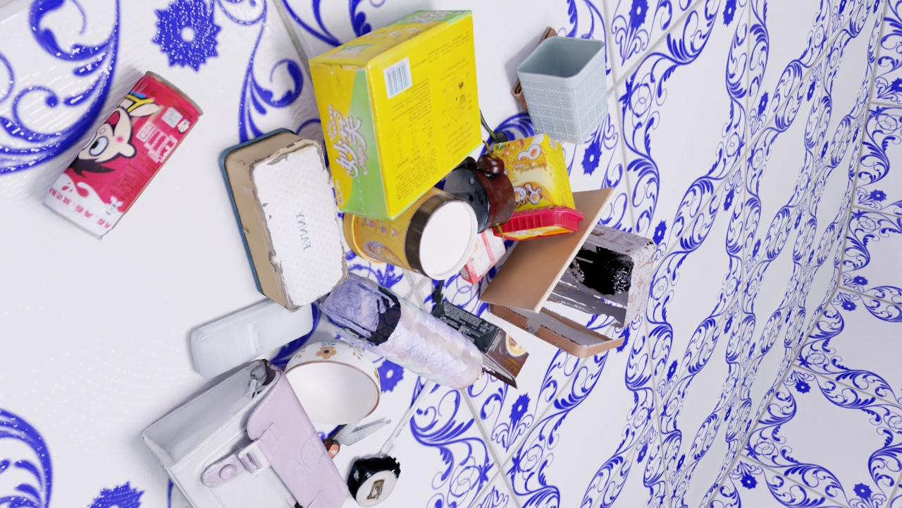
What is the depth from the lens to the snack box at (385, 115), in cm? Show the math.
Opposite edges: (394, 22), (394, 218)
True span across the line of sight: about 20.4 cm
Span in the image = 218 - 22 = 196 px
Focal length: about 650 px
Distance = focal length * true span / span in the image = 650 * 20.4 / 196 = 67.7 cm
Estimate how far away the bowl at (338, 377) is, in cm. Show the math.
Opposite edges: (286, 375), (379, 375)
True span across the line of sight: about 10.7 cm
Span in the image = 379 - 286 = 93 px
Distance = focal length * true span / span in the image = 650 * 10.7 / 93 = 74.8 cm
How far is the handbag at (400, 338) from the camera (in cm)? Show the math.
Opposite edges: (327, 294), (481, 371)
True span across the line of sight: about 20.5 cm
Span in the image = sqrt((481 - 327)^2 + (371 - 294)^2) = 172 px
Distance = focal length * true span / span in the image = 650 * 20.5 / 172 = 77.5 cm
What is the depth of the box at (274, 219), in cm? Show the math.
Opposite edges: (260, 135), (311, 303)
True span across the line of sight: about 17.5 cm
Span in the image = sqrt((311 - 260)^2 + (303 - 135)^2) = 176 px
Distance = focal length * true span / span in the image = 650 * 17.5 / 176 = 64.6 cm
